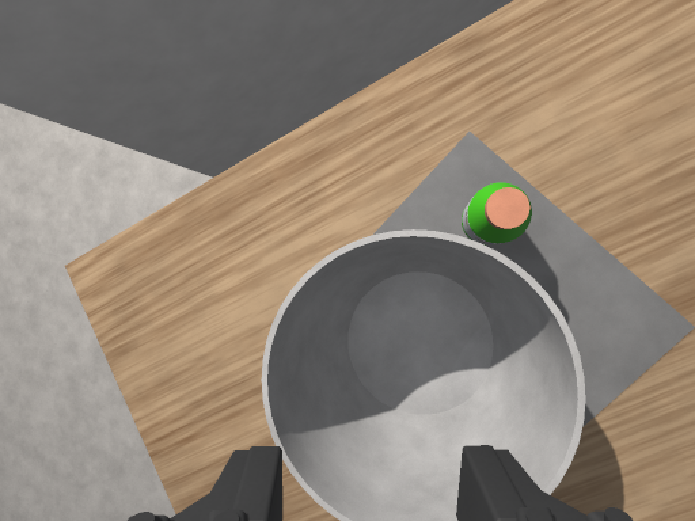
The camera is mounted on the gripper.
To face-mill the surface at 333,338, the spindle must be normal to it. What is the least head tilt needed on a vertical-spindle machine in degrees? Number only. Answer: 71
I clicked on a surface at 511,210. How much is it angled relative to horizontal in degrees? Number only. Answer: 0
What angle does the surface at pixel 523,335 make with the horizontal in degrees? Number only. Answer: 76
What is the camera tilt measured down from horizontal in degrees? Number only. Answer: 79
